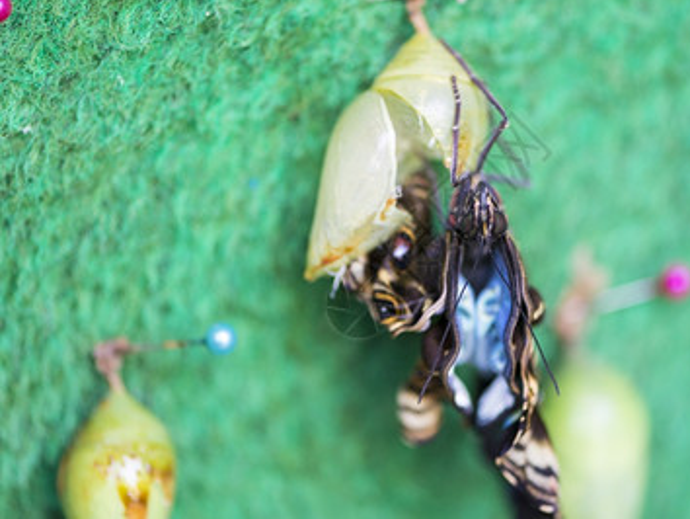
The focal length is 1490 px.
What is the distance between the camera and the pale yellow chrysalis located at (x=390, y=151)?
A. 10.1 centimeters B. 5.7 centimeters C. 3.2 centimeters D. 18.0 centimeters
D. 18.0 centimeters
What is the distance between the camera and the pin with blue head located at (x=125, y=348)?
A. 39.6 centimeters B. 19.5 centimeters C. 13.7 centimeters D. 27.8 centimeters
B. 19.5 centimeters
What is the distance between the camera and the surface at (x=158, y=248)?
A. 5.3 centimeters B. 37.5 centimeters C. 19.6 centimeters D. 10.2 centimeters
C. 19.6 centimeters
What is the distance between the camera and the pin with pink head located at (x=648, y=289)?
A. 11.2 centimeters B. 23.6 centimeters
B. 23.6 centimeters
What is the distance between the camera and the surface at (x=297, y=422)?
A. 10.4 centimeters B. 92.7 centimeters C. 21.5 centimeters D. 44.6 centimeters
C. 21.5 centimeters
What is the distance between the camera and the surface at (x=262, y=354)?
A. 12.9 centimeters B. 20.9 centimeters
B. 20.9 centimeters
